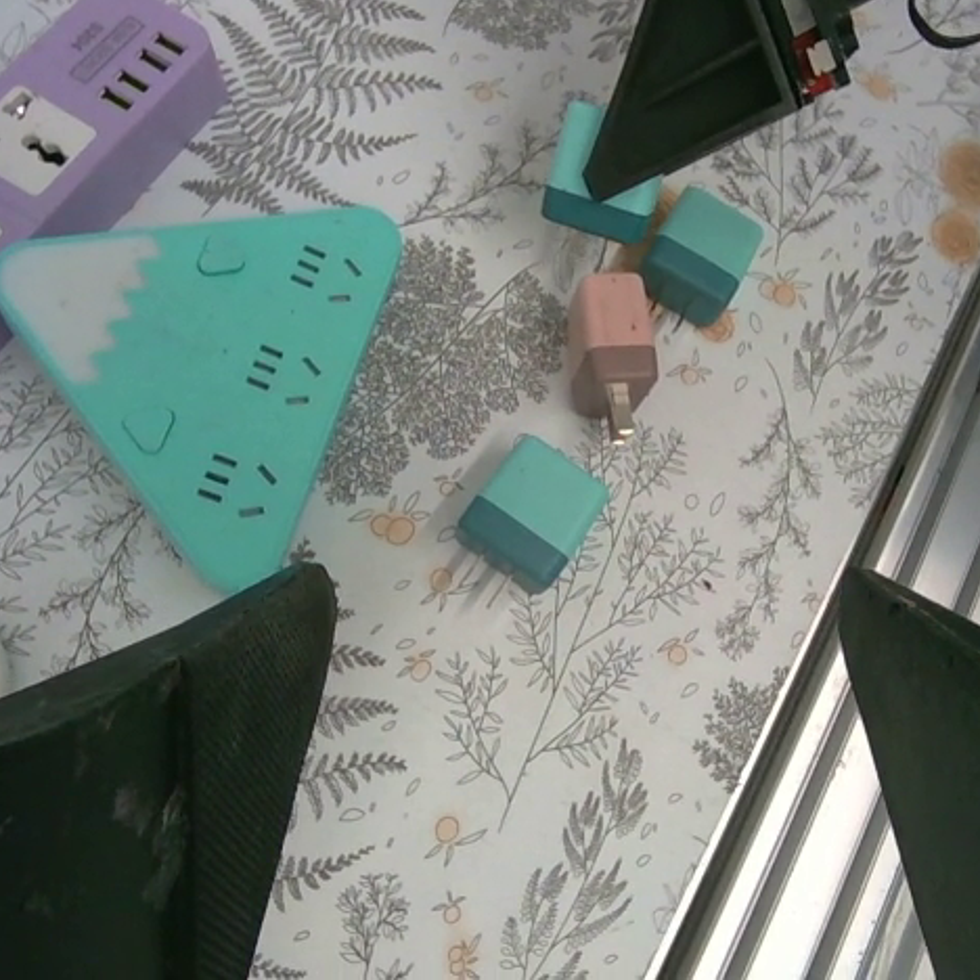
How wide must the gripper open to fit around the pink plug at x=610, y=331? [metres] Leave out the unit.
0.036
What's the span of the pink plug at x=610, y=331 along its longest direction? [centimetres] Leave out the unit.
6.4
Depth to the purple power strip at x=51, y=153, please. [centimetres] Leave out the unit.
29.6
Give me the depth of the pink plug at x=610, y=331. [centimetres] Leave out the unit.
30.7
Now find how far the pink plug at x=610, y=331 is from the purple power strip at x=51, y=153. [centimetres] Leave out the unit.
21.4
